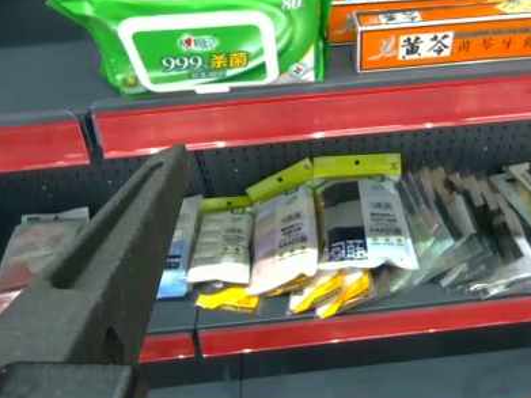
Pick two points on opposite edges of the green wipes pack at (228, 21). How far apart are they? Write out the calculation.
True span: about 18.3 cm
Endpoints: (94, 37), (329, 10)
Apparent span = sqrt((329 - 94)^2 + (37 - 10)^2) = 237 px
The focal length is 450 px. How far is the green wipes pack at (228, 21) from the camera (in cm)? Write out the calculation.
Depth = focal length * true span / apparent span = 450 * 18.3 / 237 = 34.7 cm
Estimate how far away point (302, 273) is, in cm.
67.5
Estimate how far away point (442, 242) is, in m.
0.722
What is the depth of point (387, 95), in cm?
40.3
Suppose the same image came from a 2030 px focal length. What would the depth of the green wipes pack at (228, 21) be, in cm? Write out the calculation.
Depth = focal length * true span / apparent span = 2030 * 18.3 / 237 = 156.7 cm
